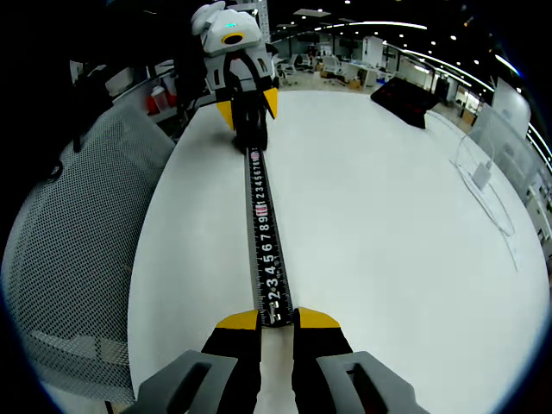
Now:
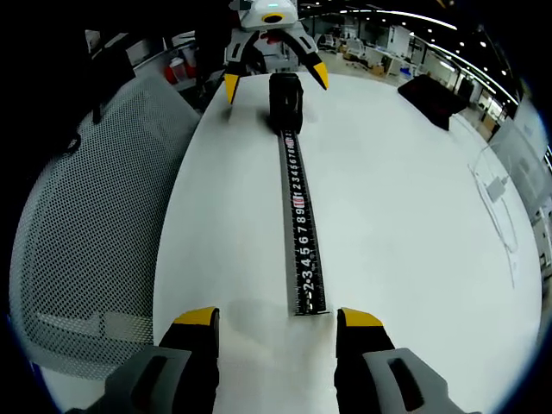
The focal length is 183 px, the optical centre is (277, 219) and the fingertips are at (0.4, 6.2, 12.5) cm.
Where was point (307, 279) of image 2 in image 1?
[272, 288]
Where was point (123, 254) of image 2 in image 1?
[100, 278]
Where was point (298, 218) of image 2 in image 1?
[261, 226]
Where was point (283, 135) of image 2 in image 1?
[248, 151]
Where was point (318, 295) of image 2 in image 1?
[285, 304]
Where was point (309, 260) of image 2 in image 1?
[273, 267]
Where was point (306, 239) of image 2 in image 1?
[270, 246]
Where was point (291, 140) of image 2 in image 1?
[256, 153]
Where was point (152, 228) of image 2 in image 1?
[129, 253]
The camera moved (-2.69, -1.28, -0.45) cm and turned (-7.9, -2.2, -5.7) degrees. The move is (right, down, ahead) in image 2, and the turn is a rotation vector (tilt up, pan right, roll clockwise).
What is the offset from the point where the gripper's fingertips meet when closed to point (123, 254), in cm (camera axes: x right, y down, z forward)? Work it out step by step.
Match in image 1: (100, 278)
Lens distortion: too large to triangulate
Depth ~ 14.7 cm
Right of the camera ~ -17.1 cm
Down from the camera ~ 3.9 cm
Offset = (right, down, depth) - fingertips = (-17.1, 3.9, 14.7) - (0.4, 6.2, 12.5) = (-17.5, -2.3, 2.2) cm
Between the fingers? no
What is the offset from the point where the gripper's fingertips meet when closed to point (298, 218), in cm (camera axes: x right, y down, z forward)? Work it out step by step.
Match in image 1: (261, 226)
Lens distortion: small
Corrected for the turn = (261, 226) rotated by (7.9, 2.2, 5.7) degrees = (269, 199)
Shift in x = 269 - 298 = -29 px
Pixels from centre = 269 - 277 = -8 px
Depth = (focal length * move right - pixels from centre * move ahead) / shift = (183 * (-2.69) - (-8) * (-0.45)) / (-29) = (-492.27 - 3.6) / (-29) = -495.87 / (-29) = 17.1 cm
Right of the camera = (x - centre x) * depth / focal length = (298 - 277) * 17.1 / 183 = 2.0 cm
Down from the camera = (y - centre y) * depth / focal length = (218 - 219) * 17.1 / 183 = -0.1 cm
Offset = (right, down, depth) - fingertips = (2.0, -0.1, 17.1) - (0.4, 6.2, 12.5) = (1.6, -6.3, 4.6) cm
Between the fingers? no
